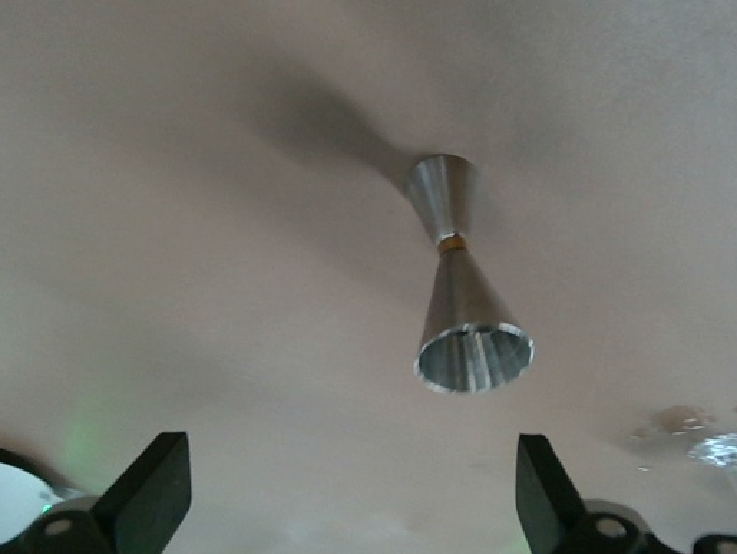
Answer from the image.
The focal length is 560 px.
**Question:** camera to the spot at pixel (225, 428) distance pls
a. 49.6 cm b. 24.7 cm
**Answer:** a. 49.6 cm

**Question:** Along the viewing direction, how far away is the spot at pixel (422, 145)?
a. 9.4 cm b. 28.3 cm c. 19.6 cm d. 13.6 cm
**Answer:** b. 28.3 cm

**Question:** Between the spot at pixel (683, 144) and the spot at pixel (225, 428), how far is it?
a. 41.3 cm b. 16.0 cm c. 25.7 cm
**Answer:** a. 41.3 cm

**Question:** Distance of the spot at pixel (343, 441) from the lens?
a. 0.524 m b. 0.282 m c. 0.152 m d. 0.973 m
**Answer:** a. 0.524 m

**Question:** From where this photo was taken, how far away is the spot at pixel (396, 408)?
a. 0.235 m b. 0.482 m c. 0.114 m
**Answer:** b. 0.482 m

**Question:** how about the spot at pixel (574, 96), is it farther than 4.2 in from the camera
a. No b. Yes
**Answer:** b. Yes

